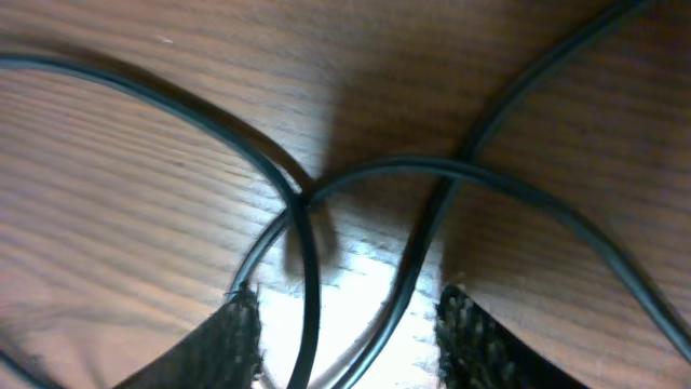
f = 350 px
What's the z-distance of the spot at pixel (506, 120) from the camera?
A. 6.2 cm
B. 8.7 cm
B
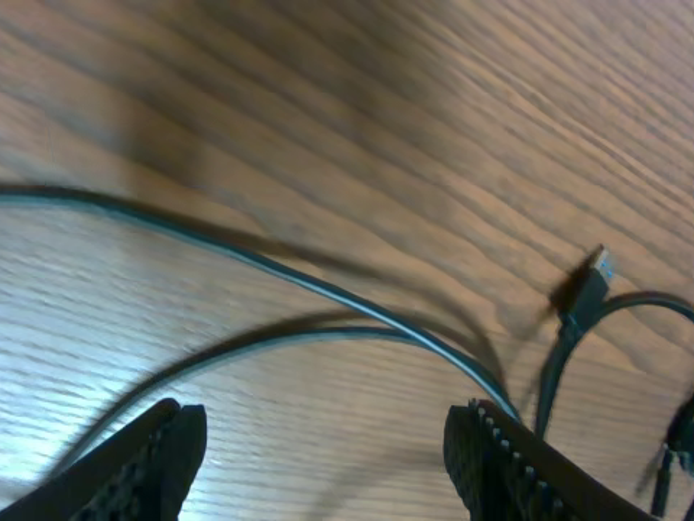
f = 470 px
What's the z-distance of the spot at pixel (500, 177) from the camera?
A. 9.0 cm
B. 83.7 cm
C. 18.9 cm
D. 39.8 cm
C
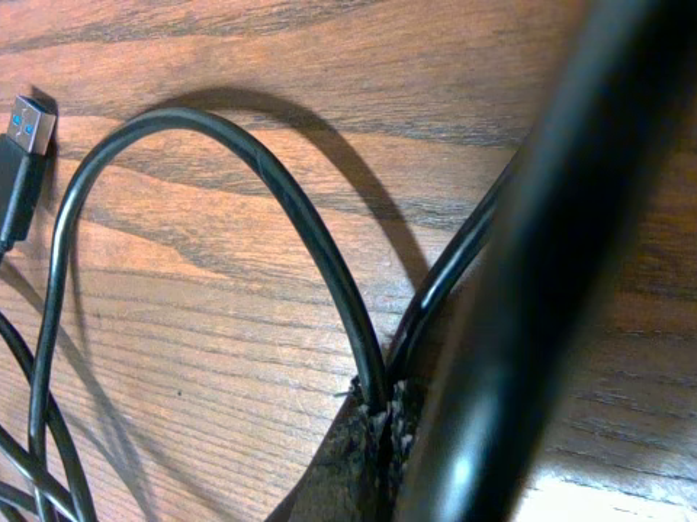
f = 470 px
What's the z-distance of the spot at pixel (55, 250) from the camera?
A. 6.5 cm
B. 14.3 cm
B
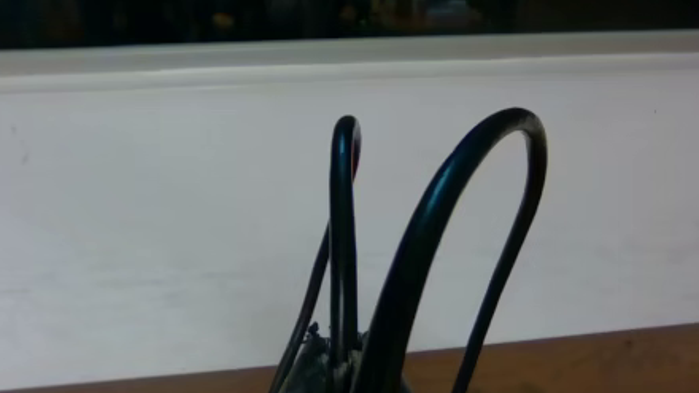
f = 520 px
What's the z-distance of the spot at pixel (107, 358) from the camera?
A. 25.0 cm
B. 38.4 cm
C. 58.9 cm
C
